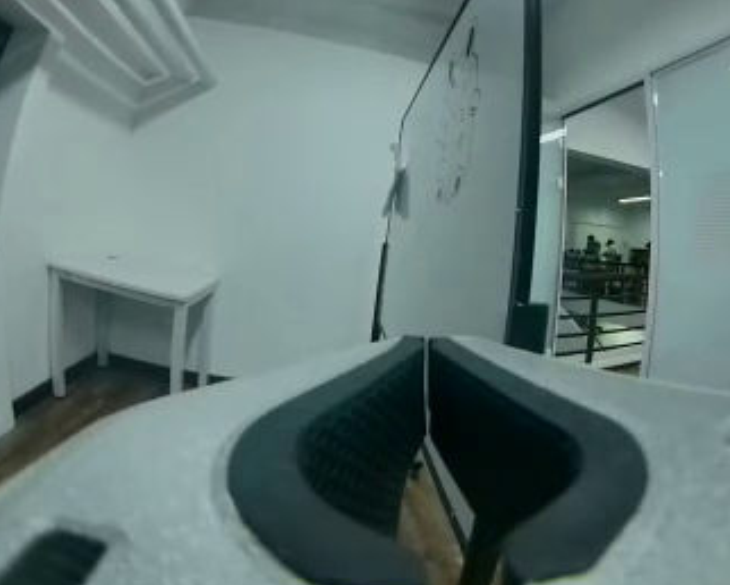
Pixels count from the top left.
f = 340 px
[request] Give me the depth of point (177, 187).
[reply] Point (177, 187) sits about 211.5 centimeters away.
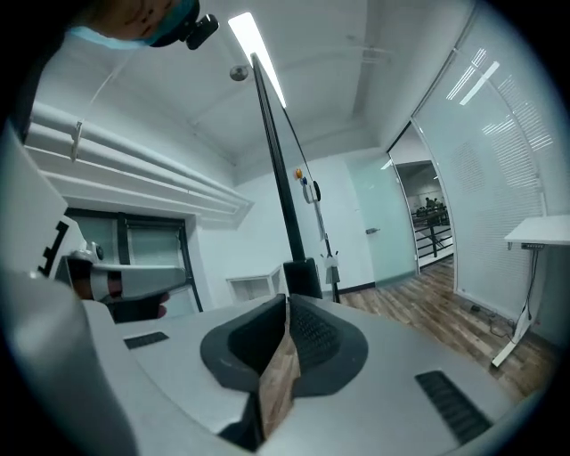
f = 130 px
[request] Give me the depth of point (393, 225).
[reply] Point (393, 225) sits about 194.5 centimeters away.
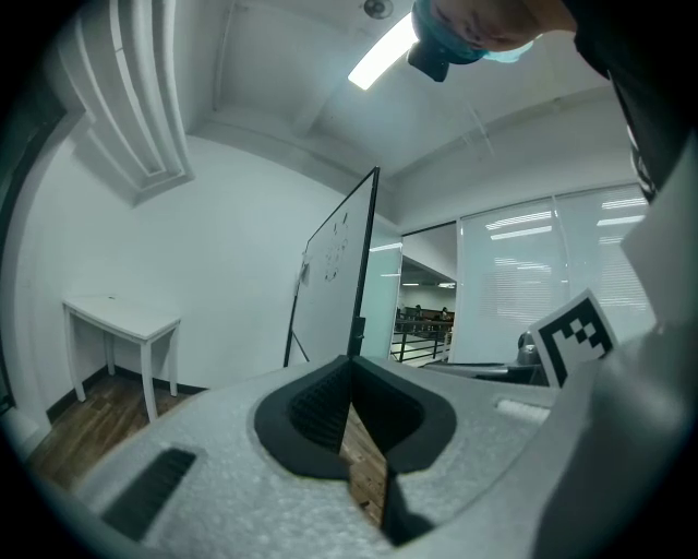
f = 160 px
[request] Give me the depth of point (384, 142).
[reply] Point (384, 142) sits about 201.7 centimeters away.
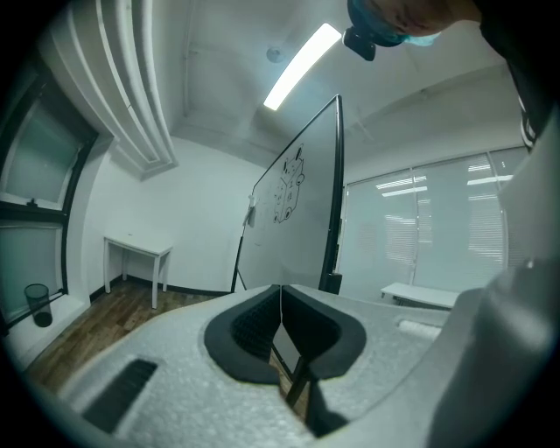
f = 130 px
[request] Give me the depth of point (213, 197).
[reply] Point (213, 197) sits about 206.2 centimeters away.
